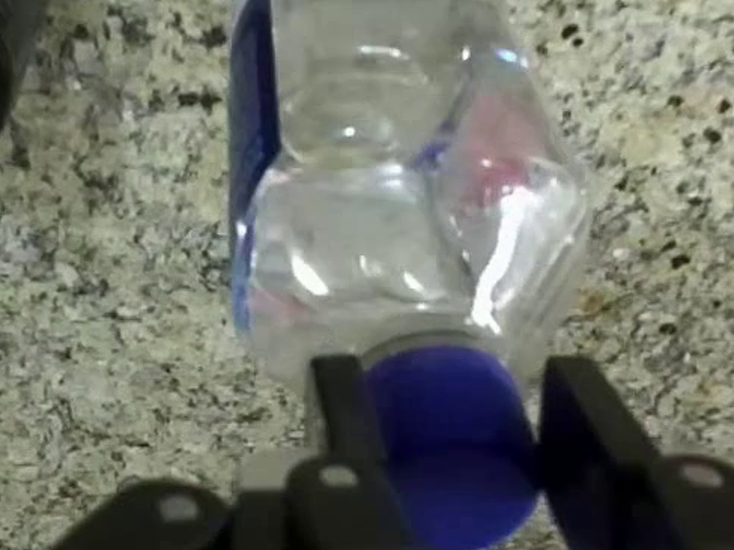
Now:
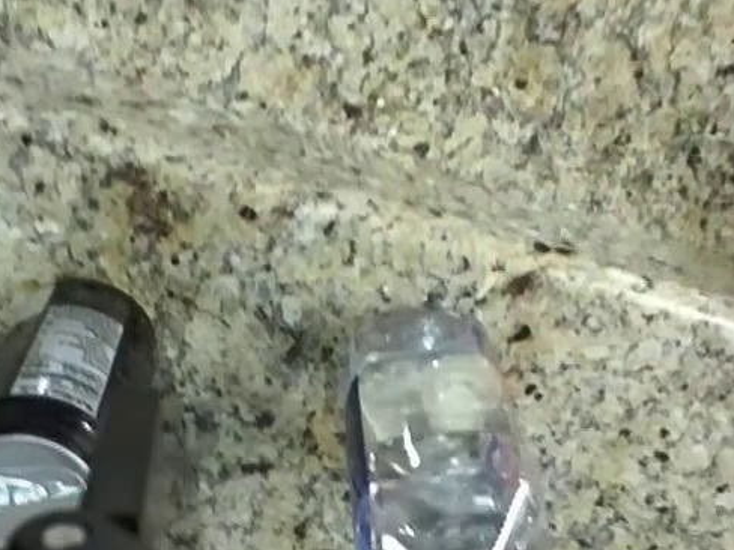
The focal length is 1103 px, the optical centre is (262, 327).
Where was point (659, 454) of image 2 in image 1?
[710, 133]
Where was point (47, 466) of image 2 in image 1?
out of view
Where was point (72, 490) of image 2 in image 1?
out of view
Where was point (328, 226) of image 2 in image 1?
out of view
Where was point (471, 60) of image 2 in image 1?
out of view
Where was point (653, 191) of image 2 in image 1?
out of view
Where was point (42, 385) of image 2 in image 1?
out of view
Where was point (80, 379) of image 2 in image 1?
out of view
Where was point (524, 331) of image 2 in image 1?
out of view
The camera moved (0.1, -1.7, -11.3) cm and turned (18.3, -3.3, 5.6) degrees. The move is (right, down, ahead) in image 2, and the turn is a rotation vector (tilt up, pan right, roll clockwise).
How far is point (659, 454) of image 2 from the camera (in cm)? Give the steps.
In image 1: (710, 133)
Lens distortion: small
With the camera's turn undone = (710, 133) rotated by (-18.3, 3.3, -5.6) degrees = (776, 441)
Parallax in x = 776 - 659 = 117 px
Pixels from centre = 776 - 262 = 514 px
Depth = (focal length * move right - pixels from centre * move ahead) / parallax = (1103 * 0.1 - 514 * (-11.3)) / 117 = (110.3 - (-5808.2)) / 117 = 5918.5 / 117 = 50.6 cm
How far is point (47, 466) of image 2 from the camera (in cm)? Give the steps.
In image 1: out of view, so can't triangulate
Depth by eye ~ 37.9 cm
